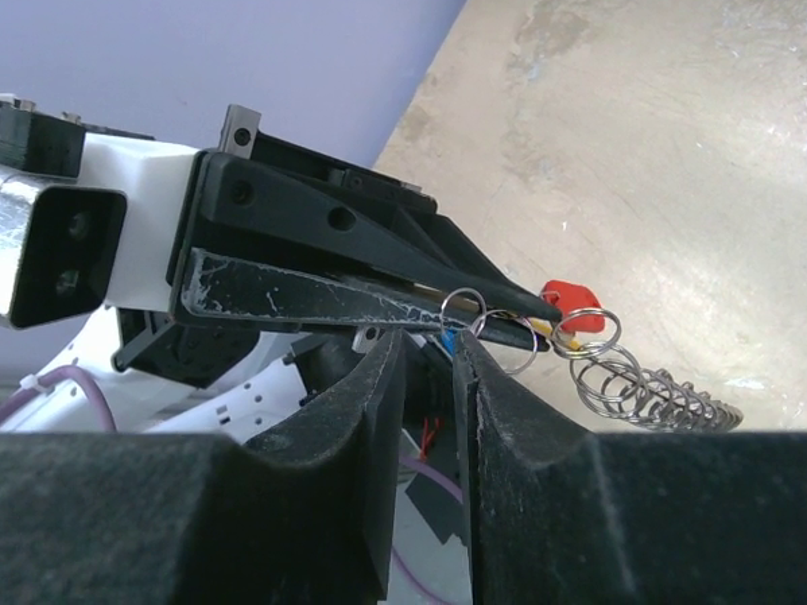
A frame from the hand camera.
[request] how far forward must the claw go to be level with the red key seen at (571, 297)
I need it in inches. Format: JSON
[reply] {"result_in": 1.6}
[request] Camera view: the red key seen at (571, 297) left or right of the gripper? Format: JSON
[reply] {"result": "right"}
